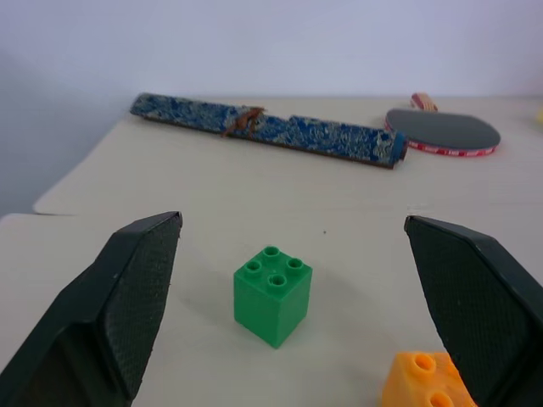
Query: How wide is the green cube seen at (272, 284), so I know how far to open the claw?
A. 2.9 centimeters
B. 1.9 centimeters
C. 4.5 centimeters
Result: C.
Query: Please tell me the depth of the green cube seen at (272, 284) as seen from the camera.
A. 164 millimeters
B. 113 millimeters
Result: A.
